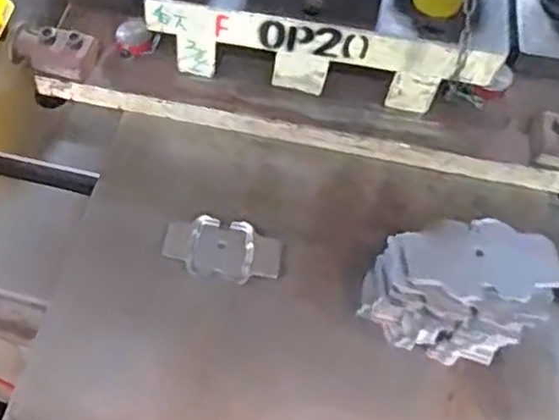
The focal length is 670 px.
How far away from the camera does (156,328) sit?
0.602 meters

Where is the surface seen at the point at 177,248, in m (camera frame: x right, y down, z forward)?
(-0.098, 0.035, 0.630)

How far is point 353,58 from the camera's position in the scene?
25.45 inches

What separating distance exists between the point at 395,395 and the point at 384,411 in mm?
17

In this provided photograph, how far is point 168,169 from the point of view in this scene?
66.7cm

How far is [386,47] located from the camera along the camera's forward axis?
2.076 feet

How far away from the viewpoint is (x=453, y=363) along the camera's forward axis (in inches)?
24.30

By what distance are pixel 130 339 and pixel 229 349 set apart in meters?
0.087

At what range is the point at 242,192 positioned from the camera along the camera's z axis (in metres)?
0.667

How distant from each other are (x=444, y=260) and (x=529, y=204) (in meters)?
0.176

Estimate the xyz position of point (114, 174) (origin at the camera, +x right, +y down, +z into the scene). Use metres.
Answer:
(-0.166, -0.035, 0.655)

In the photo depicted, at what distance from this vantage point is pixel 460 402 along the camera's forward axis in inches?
23.87

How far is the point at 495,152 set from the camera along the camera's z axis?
73.3 cm

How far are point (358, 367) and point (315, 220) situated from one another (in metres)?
0.137

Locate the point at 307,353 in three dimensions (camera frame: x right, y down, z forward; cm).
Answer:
(1.8, 11.8, 59.9)

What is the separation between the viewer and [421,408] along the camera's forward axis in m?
0.598

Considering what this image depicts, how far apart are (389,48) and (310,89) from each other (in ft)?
0.307
